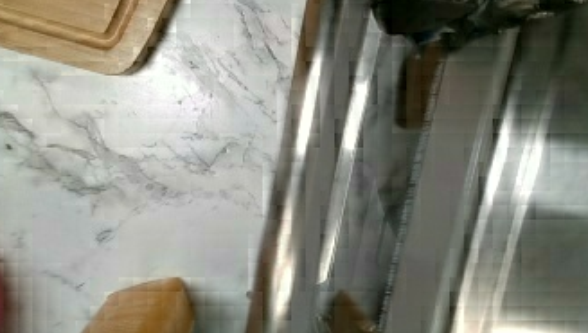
Estimate depth: the surface at (27, 58).
[A] 201.5cm
[B] 36.4cm
[C] 113.9cm
[D] 64.4cm
-> B
What's the depth to the surface at (229, 276)?
[A] 38.8cm
[B] 25.2cm
-> A
How far away does the surface at (265, 182) sit from the point where this was shot?
[A] 37.7cm
[B] 6.0cm
[C] 11.1cm
[D] 20.5cm
-> A
From this vantage point, how far off is the surface at (139, 292)?
[A] 37.0cm
[B] 20.3cm
-> A
distance camera the surface at (205, 308)
[A] 75.8cm
[B] 39.3cm
-> B
